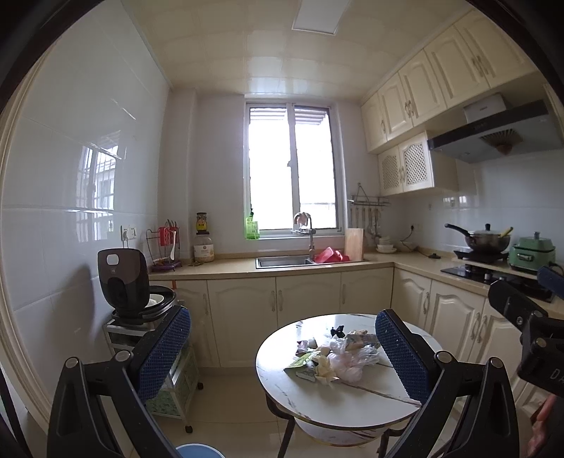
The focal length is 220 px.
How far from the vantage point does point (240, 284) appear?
4.219 feet

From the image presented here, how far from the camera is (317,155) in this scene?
6.476ft

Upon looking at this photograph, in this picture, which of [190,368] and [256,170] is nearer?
[190,368]

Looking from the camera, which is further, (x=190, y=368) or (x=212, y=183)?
(x=212, y=183)

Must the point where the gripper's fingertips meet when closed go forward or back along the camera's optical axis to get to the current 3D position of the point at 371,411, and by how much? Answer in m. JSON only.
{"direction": "forward", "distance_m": 0.191}

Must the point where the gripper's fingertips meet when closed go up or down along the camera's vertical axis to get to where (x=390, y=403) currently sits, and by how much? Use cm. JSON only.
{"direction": "down", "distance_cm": 29.5}

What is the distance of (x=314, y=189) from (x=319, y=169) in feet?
0.683

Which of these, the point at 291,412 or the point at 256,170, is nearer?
the point at 291,412

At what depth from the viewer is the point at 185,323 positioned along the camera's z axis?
10.1 centimetres

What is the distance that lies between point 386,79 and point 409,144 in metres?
0.627

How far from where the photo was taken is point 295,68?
135.8cm

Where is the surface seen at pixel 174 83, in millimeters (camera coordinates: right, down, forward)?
(-934, -1400, 1341)

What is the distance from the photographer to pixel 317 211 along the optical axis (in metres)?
2.010

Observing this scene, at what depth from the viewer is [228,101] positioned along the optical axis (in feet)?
5.524

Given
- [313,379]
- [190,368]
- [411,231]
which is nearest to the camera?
[313,379]

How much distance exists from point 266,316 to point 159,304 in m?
0.677

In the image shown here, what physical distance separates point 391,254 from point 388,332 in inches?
73.45

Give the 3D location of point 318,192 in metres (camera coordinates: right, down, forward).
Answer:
(0.332, -0.491, 1.999)

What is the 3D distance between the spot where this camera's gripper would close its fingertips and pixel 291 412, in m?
0.374

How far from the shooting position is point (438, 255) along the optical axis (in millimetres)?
1460

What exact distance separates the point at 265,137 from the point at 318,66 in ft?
2.743

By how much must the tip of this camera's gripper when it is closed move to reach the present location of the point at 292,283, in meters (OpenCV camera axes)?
(0.060, 0.196, 1.193)

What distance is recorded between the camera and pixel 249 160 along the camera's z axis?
1846 millimetres

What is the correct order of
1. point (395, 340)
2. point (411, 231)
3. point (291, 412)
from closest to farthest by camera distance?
point (395, 340), point (291, 412), point (411, 231)

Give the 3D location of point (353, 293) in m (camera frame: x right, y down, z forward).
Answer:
(0.465, 0.318, 1.380)

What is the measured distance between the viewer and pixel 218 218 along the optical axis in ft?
5.735

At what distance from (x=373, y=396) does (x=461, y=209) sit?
160.1 cm
